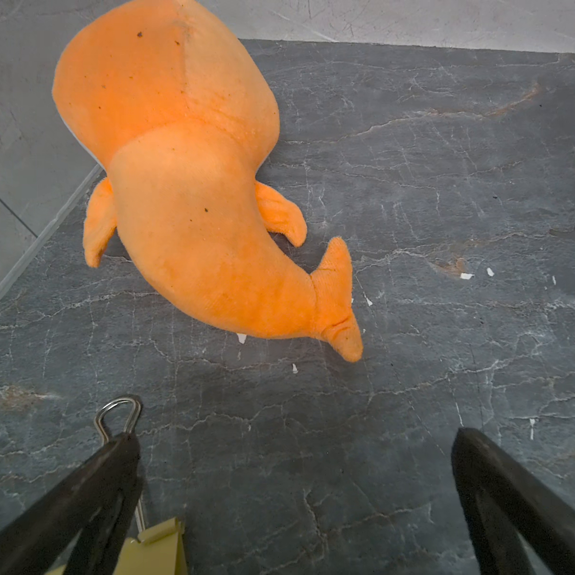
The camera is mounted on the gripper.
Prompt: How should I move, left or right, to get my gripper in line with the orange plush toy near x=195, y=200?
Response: left

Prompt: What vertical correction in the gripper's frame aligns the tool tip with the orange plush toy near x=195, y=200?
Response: up: 5 cm

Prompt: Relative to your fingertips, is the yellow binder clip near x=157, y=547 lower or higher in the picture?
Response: lower

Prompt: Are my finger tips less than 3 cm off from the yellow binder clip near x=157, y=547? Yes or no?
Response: no

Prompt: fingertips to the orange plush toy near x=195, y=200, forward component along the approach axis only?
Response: 8 cm

